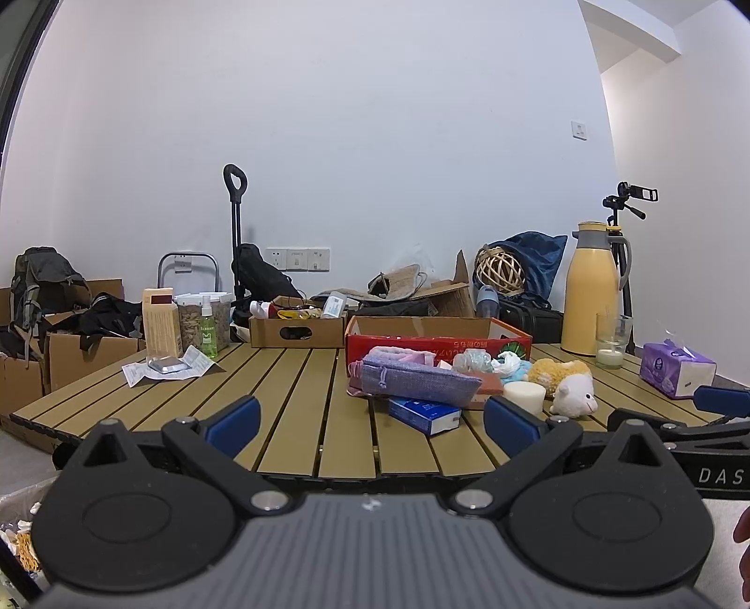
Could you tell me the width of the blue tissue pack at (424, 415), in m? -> 0.036 m
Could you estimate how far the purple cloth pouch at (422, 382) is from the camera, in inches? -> It's about 15.4 in away.
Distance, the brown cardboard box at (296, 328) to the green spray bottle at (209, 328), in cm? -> About 19.4 cm, straight-line.
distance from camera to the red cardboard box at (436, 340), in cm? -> It's about 57.0 cm away.
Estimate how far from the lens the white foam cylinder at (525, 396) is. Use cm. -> The depth is 42.6 cm.
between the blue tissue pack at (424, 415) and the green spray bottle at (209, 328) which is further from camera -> The green spray bottle is further away.
